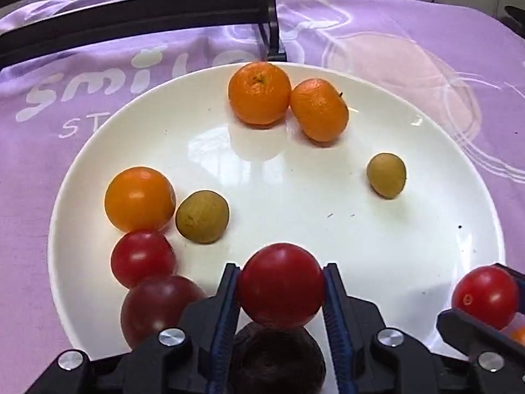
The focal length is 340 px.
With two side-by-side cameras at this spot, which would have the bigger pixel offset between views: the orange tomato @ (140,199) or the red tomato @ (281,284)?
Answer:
the red tomato
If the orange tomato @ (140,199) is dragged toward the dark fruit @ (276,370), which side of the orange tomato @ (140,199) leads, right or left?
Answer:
right
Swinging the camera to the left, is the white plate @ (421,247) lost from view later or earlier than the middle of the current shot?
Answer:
earlier
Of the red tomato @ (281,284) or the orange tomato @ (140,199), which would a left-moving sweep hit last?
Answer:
the orange tomato
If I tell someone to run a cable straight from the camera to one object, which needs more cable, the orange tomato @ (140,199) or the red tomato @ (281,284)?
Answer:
the orange tomato
